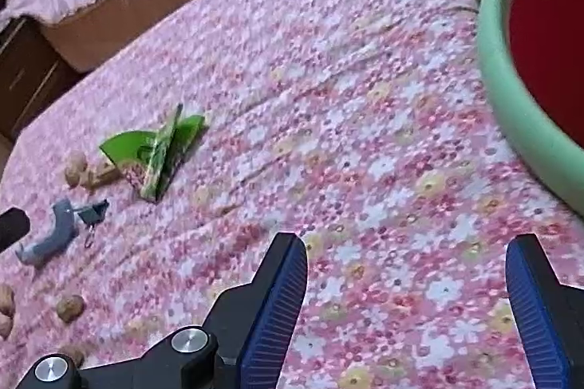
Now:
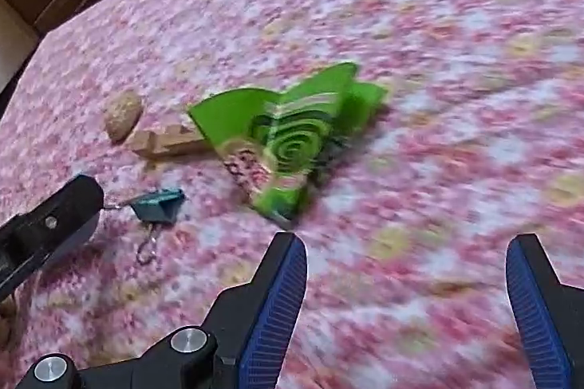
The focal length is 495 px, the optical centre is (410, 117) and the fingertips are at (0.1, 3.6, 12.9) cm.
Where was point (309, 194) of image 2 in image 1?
[166, 182]
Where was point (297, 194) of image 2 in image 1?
[157, 183]
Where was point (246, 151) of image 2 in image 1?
[135, 166]
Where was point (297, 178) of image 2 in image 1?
[157, 173]
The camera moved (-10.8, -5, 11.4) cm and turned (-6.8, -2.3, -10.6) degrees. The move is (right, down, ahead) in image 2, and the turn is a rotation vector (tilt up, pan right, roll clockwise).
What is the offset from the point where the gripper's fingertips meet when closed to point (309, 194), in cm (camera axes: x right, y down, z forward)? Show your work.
Match in image 1: (166, 182)
Lens distortion: too large to triangulate
Depth by eye ≈ 18.1 cm
Right of the camera = (x - centre x) · depth / focal length = (309 - 410) · 18.1 / 495 = -3.7 cm
Down from the camera = (y - centre y) · depth / focal length = (194 - 117) · 18.1 / 495 = 2.8 cm
From the fingertips = (right, down, depth) - fingertips = (-3.7, 2.8, 18.1) - (0.1, 3.6, 12.9) = (-3.8, -0.8, 5.2) cm
Would the fingertips close on that exact spot? no
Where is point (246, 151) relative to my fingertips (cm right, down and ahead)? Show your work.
Match in image 1: (135, 166)
Lens distortion: large, but it mostly cancels out here
With the camera's turn undone = (135, 166) rotated by (6.8, 2.3, 10.6) degrees = (161, 58)
Disparity in y = 58 - 151 = -93 px
Pixels from centre = 58 - 117 = -59 px
Depth = (focal length · move down - pixels from centre · move ahead) / disparity = (495 · (-5) - (-59) · 11.4) / (-93) = (-2475 - (-672.6)) / (-93) = -1802.4 / (-93) = 19.4 cm
Right of the camera ≈ -6.7 cm
Down from the camera ≈ 1.4 cm
From the fingertips = (right, down, depth) - fingertips = (-6.7, 1.4, 19.4) - (0.1, 3.6, 12.9) = (-6.8, -2.2, 6.5) cm
Would the fingertips close on that exact spot? no
